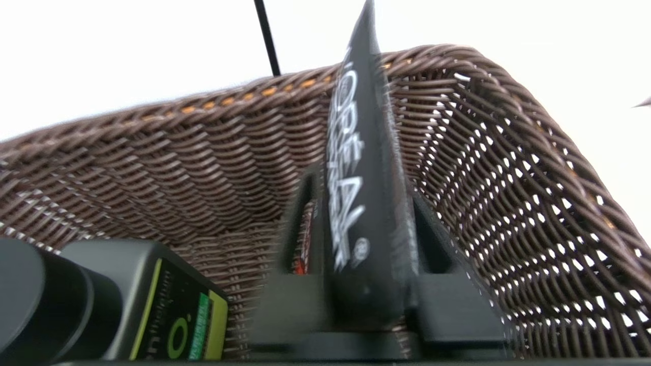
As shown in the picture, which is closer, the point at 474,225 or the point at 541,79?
the point at 474,225

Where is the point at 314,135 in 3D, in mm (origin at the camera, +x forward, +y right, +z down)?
(190, -6, -28)

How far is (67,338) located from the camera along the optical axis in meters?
0.082

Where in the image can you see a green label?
[168,315]

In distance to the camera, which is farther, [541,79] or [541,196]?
[541,79]

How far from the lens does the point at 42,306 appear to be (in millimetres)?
74

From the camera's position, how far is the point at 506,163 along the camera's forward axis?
16.2 cm

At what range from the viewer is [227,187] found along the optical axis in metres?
0.205

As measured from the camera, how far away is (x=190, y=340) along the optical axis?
0.137 meters

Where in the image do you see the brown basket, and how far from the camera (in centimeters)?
(153,153), 17.4 centimeters

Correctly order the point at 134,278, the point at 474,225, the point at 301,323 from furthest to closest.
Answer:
the point at 474,225, the point at 134,278, the point at 301,323

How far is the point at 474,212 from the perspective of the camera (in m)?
0.191

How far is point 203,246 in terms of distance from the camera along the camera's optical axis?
22.9cm

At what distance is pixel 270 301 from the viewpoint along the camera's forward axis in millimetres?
76

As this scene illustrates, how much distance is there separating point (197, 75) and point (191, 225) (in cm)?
10.5

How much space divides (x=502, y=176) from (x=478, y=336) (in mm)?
120

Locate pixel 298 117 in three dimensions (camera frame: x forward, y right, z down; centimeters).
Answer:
(17.7, -1.4, -3.6)

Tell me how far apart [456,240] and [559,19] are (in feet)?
0.472

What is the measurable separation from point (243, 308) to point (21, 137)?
0.148m
